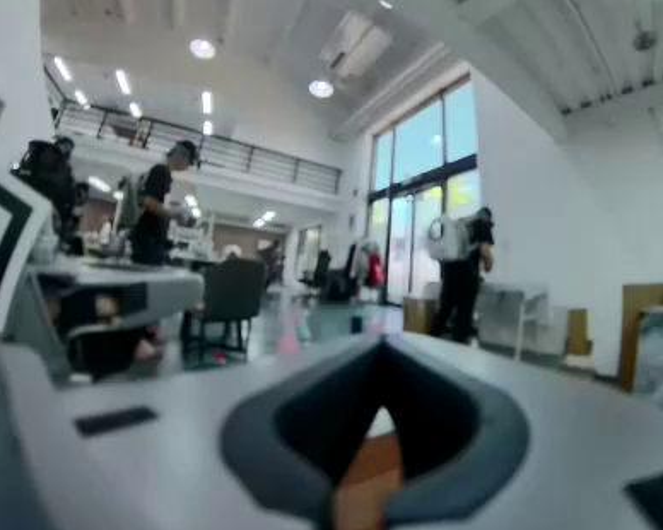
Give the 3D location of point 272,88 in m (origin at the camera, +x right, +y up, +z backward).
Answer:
(-1.798, 4.653, -5.948)

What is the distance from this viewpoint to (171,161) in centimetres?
204.6

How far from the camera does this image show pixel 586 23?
70.4 centimetres

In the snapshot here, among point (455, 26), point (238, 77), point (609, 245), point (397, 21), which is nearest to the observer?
point (455, 26)

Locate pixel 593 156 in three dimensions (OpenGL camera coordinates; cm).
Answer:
(267.2, 99.7, -161.9)

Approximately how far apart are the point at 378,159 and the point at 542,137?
4311mm

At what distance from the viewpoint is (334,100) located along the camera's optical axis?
6.528 m

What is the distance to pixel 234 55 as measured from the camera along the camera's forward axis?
5.365 meters

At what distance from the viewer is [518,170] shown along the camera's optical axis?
2.476 metres

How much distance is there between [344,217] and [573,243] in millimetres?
5425

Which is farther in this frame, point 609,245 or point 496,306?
point 496,306

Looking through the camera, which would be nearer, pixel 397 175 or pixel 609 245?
pixel 609 245

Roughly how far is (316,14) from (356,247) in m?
5.116

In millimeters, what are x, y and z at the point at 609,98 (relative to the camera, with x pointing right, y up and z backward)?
(2738, 1544, -1258)

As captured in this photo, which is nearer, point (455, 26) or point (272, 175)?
point (455, 26)

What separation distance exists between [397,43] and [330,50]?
150.4cm

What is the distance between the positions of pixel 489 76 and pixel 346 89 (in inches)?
198.72

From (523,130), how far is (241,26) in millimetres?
6483

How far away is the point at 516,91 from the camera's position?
146.8 cm

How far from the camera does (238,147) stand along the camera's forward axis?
6109 millimetres

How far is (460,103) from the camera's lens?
367.4 cm

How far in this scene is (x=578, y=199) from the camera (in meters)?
1.847

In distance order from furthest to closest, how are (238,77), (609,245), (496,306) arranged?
(238,77) → (496,306) → (609,245)
